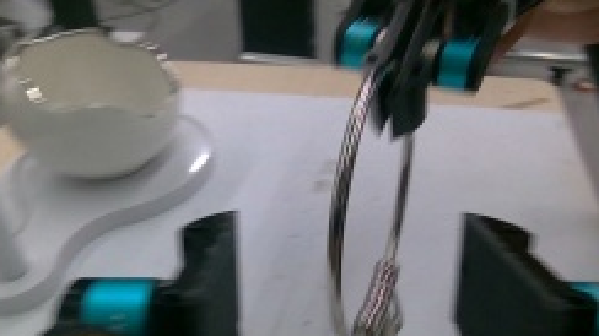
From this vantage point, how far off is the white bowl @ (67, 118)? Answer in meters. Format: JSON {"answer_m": 0.366}
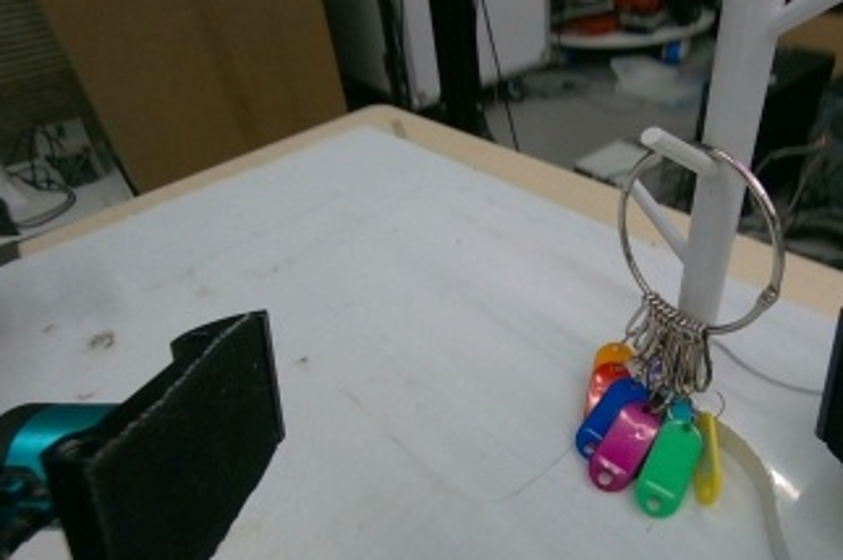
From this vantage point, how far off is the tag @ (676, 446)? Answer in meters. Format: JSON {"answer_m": 0.265}
